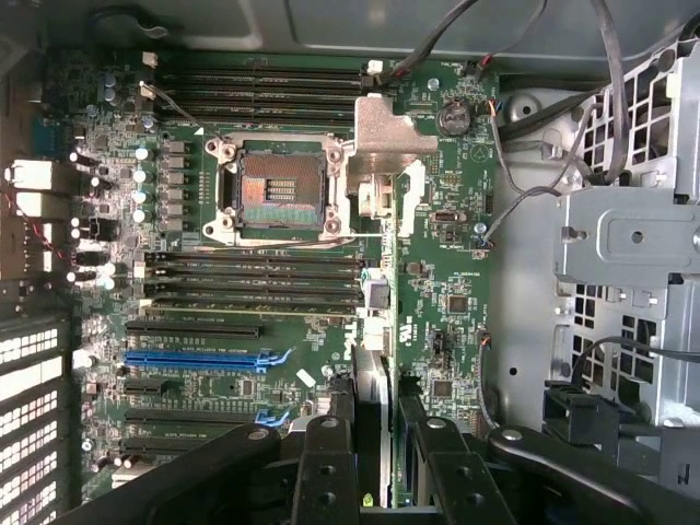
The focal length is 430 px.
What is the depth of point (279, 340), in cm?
29.3
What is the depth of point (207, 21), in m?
0.259
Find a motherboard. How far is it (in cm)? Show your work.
Location: (280, 216)
Edges: (67, 274), (488, 282)
Size in pixels = sqrt((488 - 67)**2 + (282 - 274)**2) = 421 px
True size ~ 28.0 cm
Distance from the camera = focal length * true size / size in pixels = 430 * 28.0 / 421 = 28.6 cm
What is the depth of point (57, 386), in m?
0.283
